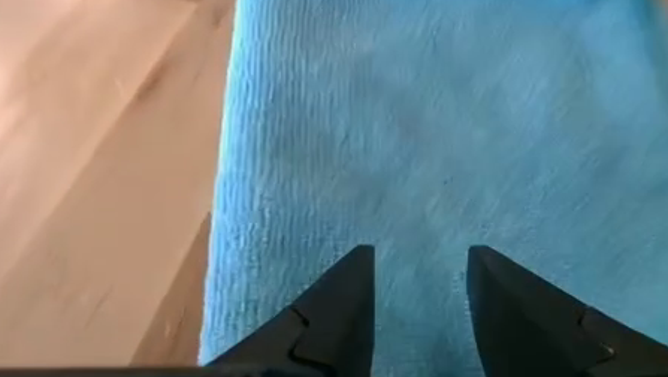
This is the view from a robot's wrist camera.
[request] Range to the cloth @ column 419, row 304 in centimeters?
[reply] 13 centimeters
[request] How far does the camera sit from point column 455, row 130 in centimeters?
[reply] 15 centimeters
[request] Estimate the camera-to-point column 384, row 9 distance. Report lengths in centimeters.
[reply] 17 centimeters
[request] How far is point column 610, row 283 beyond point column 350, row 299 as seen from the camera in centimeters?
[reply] 5 centimeters
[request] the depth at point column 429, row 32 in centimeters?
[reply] 17 centimeters
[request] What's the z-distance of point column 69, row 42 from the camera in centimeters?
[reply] 19 centimeters
